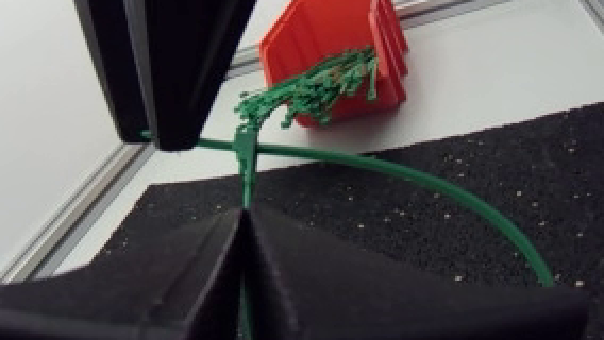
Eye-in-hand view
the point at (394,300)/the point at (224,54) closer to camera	point at (394,300)
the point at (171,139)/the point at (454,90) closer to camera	point at (171,139)
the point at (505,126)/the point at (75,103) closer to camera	point at (505,126)
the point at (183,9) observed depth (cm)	10.3
